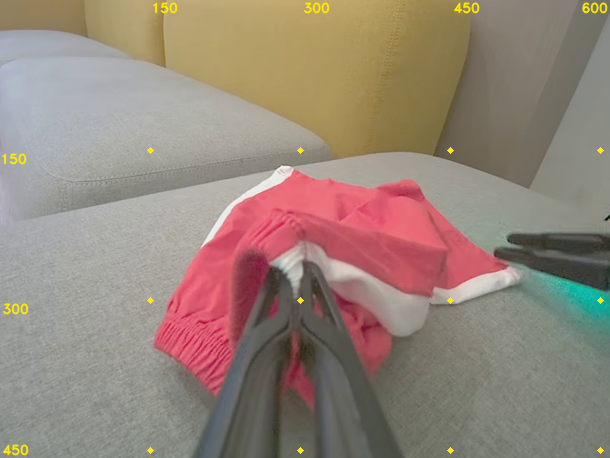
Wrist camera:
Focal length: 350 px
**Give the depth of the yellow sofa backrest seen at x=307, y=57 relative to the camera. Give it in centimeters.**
84.2

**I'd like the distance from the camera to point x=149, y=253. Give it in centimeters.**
26.5

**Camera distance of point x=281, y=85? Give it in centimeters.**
93.0

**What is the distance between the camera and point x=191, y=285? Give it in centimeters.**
18.1

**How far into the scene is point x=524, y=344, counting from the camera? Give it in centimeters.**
24.4

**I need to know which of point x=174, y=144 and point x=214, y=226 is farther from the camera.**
point x=174, y=144

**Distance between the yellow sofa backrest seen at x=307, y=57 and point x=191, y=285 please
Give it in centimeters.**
79.2

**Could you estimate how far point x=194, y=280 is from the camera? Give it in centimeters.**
18.4

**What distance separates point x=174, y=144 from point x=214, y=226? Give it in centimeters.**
35.0

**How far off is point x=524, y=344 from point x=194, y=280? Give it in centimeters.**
22.7

